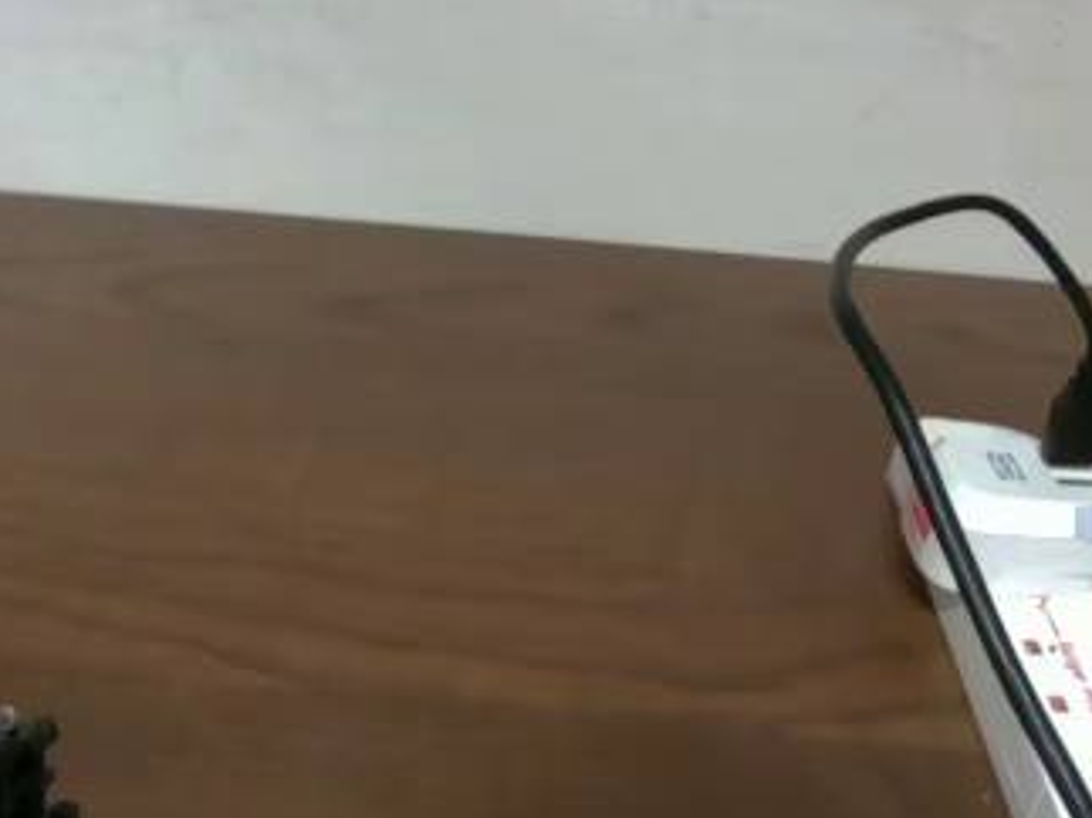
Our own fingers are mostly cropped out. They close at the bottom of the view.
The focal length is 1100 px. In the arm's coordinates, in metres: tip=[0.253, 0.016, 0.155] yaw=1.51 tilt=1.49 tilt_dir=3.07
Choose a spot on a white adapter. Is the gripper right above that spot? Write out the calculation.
White adapter: at (1059, 525)
Spot straight below the gripper: below the image
Error right in the image ≈ 0.166 m
Error up in the image ≈ 0.230 m
Image right, in the arm's axes = (cos(yaw), sin(yaw)) = (cos(1.51), sin(1.51)) = (0.061, 0.998)
Image up, in the arm's axes = (-sin(yaw), cos(yaw)) = (-0.998, 0.061)
Move = error right × image right + error up × image up = 0.166 × (0.061, 0.998) + 0.230 × (-0.998, 0.061) = (-0.219, 0.180) m
Goal = tip + move = (0.253, 0.016) + (-0.219, 0.180) = (0.034, 0.196) m
Length of the move = √((-0.219)² + 0.180²) = 0.283 m
Lined up (within 0.02 m)? 0.283 ≥ 0.02, so no
